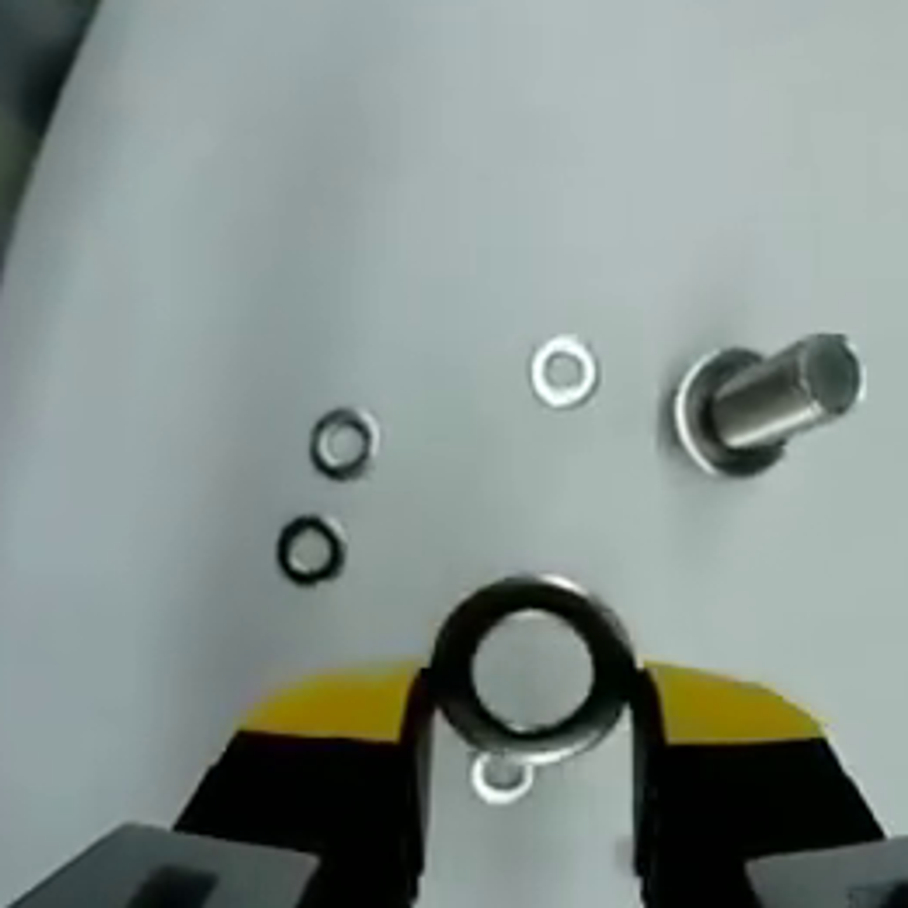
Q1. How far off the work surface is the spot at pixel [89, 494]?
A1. around 0.0 cm

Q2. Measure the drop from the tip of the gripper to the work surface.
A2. around 6.4 cm

